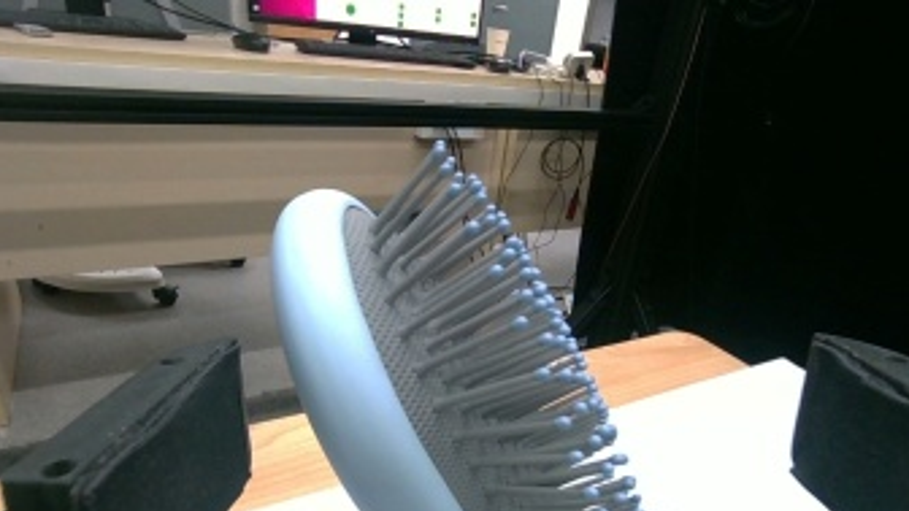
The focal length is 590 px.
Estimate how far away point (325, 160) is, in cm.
129.9
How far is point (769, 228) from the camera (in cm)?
132.9
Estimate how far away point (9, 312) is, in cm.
143.3
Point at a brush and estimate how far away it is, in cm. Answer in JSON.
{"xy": [455, 406], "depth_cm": 7.1}
